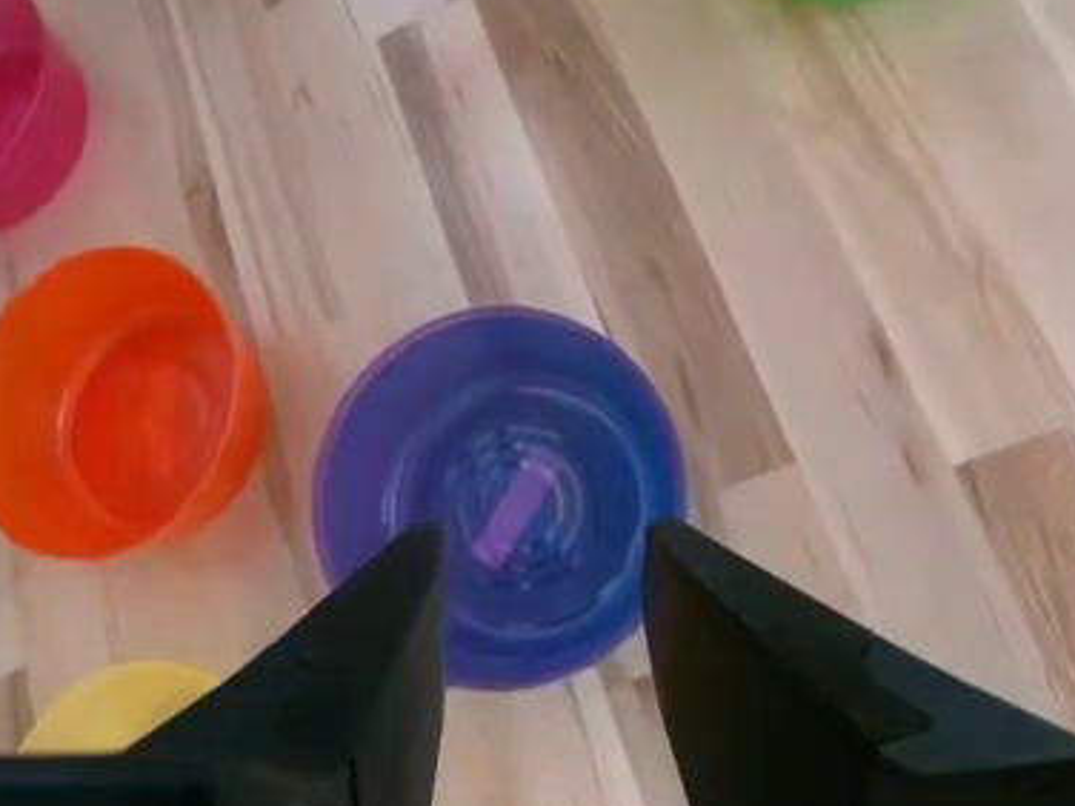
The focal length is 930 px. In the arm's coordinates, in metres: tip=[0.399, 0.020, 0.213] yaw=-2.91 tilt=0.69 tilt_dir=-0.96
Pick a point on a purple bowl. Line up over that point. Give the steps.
Purple bowl: pixel (501, 490)
Going straight down, the gripper lands at: (691, 631)
Gap right in the image ≈ -0.062 m
Gap up in the image ≈ 0.050 m
Image right, in the arm's axes = (cos(yaw), sin(yaw)) = (cos(-2.91), sin(-2.91)) = (-0.973, -0.230)
Image up, in the arm's axes = (-sin(yaw), cos(yaw)) = (0.230, -0.973)
Move = gap right × image right + gap up × image up = -0.062 × (-0.973, -0.230) + 0.050 × (0.230, -0.973) = (0.072, -0.034) m
Goal = tip + move = (0.399, 0.020) + (0.072, -0.034) = (0.471, -0.014) m
Length of the move = √(0.072² + (-0.034)²) = 0.080 m
Lined up to begin with (within 0.02 m)? 0.080 ≥ 0.02, so no
